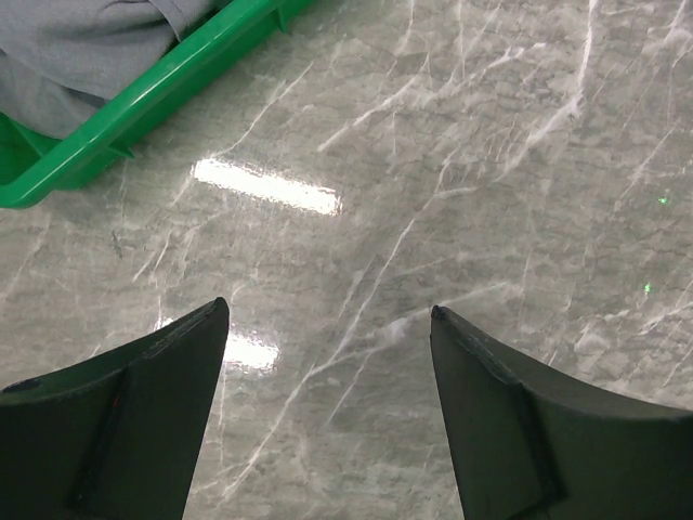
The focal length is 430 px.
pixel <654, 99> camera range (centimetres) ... 28.8
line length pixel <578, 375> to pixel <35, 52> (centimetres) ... 37.8
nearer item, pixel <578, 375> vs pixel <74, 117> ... pixel <74, 117>
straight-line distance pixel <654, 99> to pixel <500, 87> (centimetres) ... 10.8
